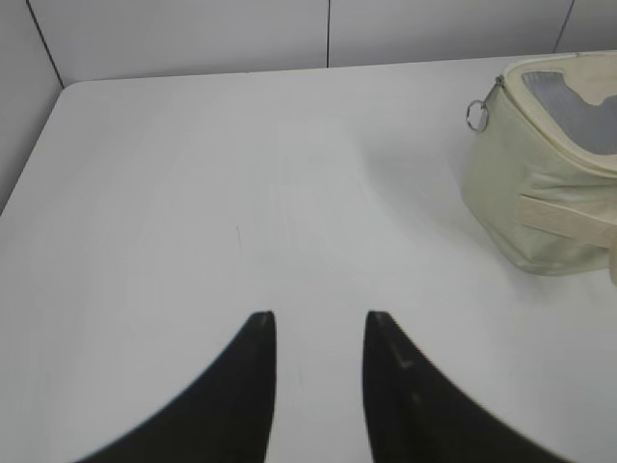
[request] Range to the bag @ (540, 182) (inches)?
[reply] That's 15.4 in.
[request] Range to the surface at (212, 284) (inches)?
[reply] That's 18.0 in.
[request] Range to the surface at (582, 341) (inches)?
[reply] That's 15.8 in.
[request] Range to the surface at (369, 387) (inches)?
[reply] That's 4.2 in.
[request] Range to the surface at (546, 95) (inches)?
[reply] That's 16.2 in.
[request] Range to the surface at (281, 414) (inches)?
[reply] That's 14.5 in.
